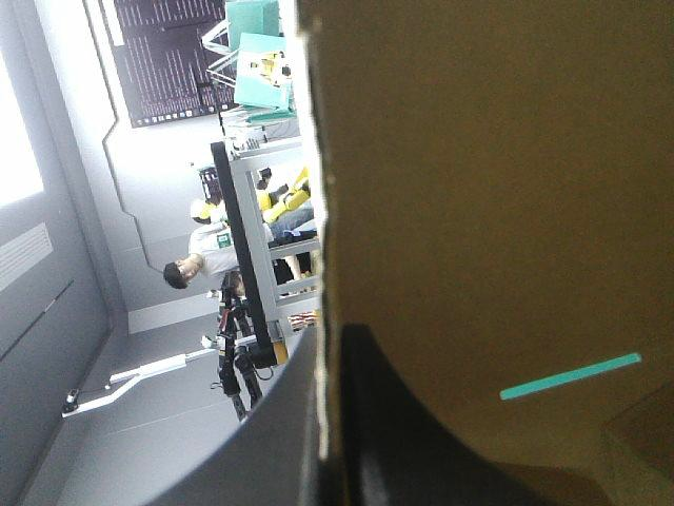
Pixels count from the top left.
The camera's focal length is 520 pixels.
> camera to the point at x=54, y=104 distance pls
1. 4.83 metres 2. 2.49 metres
1
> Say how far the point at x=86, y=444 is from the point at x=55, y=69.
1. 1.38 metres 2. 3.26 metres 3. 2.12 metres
2
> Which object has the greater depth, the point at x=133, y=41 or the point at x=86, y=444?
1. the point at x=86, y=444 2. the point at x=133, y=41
2
